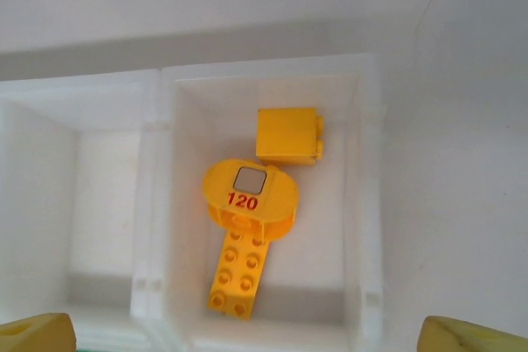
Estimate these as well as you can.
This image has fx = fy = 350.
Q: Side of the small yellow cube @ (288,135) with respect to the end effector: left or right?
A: Right
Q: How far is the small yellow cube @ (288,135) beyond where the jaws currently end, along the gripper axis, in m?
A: ~0.154m
